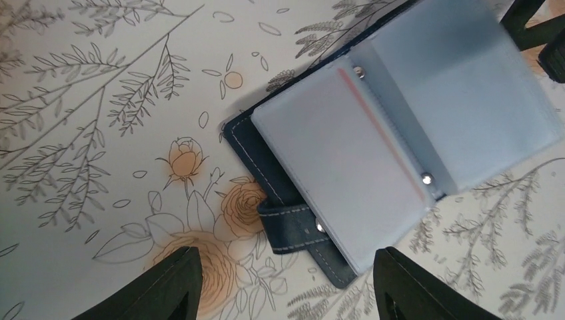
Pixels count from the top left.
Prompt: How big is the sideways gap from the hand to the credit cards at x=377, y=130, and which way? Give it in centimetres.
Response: right: 4.6

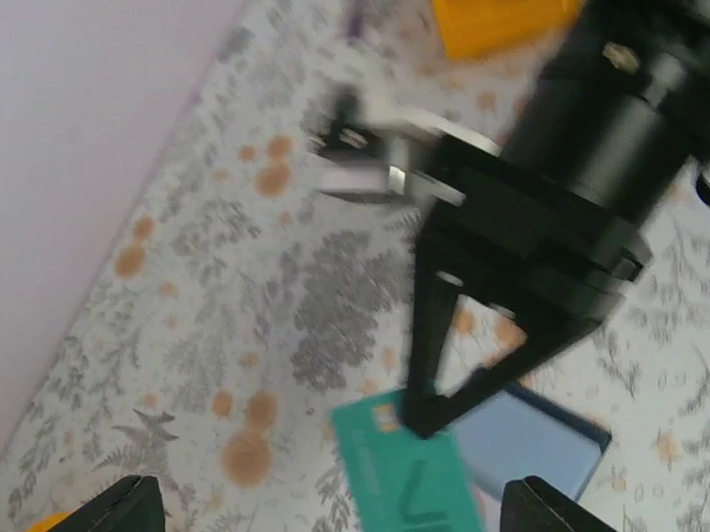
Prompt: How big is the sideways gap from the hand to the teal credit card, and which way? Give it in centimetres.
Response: right: 3.7

